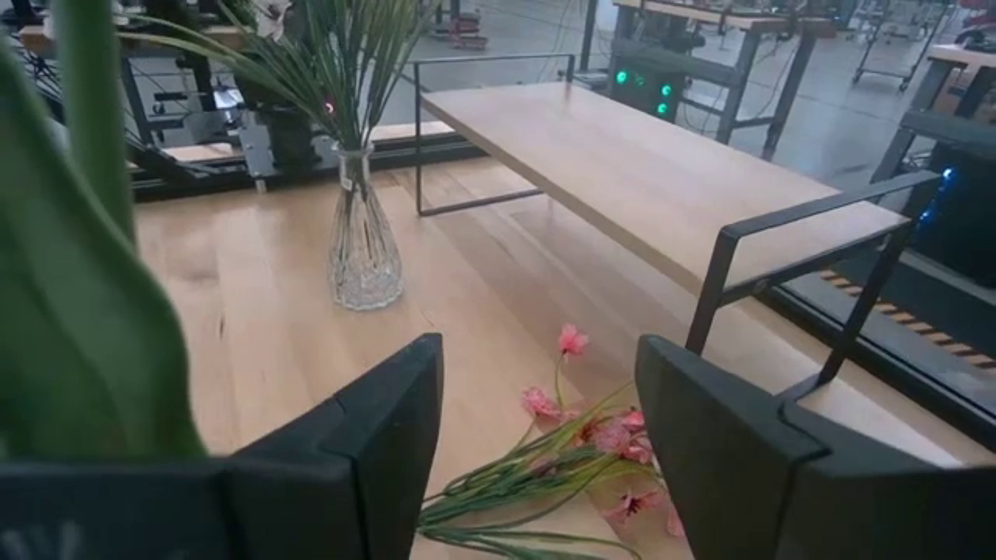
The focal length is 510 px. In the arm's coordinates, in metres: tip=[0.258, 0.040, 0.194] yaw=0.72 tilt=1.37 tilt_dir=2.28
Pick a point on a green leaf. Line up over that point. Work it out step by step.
Green leaf: pixel (122, 343)
Where the gripper would land: below the image
Gap right in the image ~ -0.069 m
Gap up in the image ~ -0.022 m (measured in the arm's xy plane; from this camera angle, the point appears above the landing spot)
Image right, in the arm's axes = (cos(yaw), sin(yaw)) = (cos(0.72), sin(0.72)) = (0.752, 0.659)
Image up, in the arm's axes = (-sin(yaw), cos(yaw)) = (-0.659, 0.752)
Move = gap right * image right + gap up * image up = -0.069 * (0.752, 0.659) + (-0.022) * (-0.659, 0.752) = (-0.037, -0.062) m
Target = tip + move = (0.258, 0.040) + (-0.037, -0.062) = (0.221, -0.022) m
Distance to move = sqrt((-0.037)**2 + (-0.062)**2) = 0.072 m
Lined up to begin with (within 0.02 m)? 0.072 >= 0.02, so no
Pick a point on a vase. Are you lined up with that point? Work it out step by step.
Vase: pixel (364, 259)
Where the gripper would land: below the image
Gap right in the image ~ -0.126 m
Gap up in the image ~ 0.307 m
Image right, in the arm's axes = (cos(yaw), sin(yaw)) = (cos(0.72), sin(0.72)) = (0.752, 0.659)
Image up, in the arm's axes = (-sin(yaw), cos(yaw)) = (-0.659, 0.752)
Move = gap right * image right + gap up * image up = -0.126 * (0.752, 0.659) + 0.307 * (-0.659, 0.752) = (-0.297, 0.148) m
Target = tip + move = (0.258, 0.040) + (-0.297, 0.148) = (-0.039, 0.188) m
Distance to move = sqrt((-0.297)**2 + 0.148**2) = 0.332 m
Lined up (within 0.02 m)? 0.332 >= 0.02, so no
